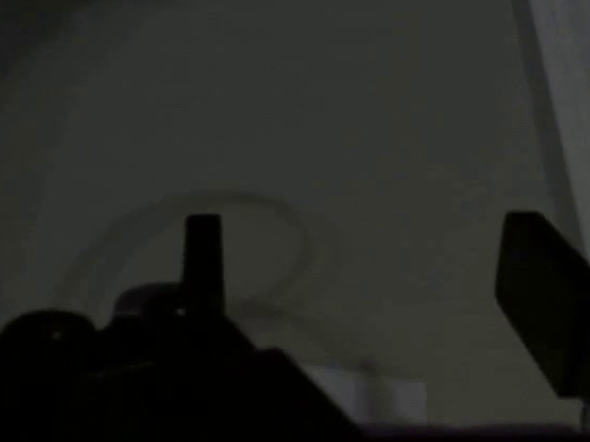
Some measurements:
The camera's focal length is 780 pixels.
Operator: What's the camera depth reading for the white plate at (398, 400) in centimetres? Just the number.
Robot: 28.1
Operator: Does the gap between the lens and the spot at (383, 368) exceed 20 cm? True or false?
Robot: true
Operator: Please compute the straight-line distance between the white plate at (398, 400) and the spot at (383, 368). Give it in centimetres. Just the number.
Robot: 1.2
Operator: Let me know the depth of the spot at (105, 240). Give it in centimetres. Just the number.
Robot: 28.3
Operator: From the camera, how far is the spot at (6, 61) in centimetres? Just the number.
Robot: 31.3
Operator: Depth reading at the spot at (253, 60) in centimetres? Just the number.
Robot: 35.0
